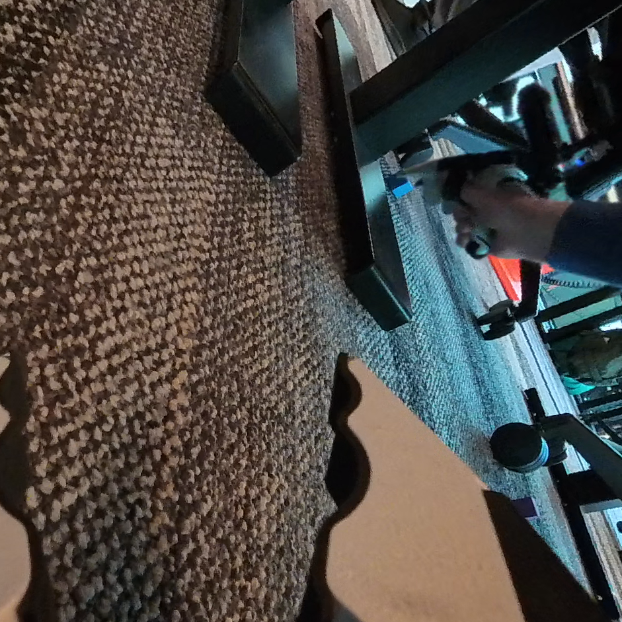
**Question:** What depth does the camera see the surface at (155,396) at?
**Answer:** About 0.189 m.

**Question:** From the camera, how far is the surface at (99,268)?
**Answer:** About 0.193 m.

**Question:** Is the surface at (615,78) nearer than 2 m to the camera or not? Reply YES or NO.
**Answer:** YES.

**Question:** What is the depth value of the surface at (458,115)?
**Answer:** About 1.381 m.

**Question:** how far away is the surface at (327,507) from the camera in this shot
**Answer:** About 0.275 m.

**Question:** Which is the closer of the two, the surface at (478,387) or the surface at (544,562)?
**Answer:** The surface at (544,562).

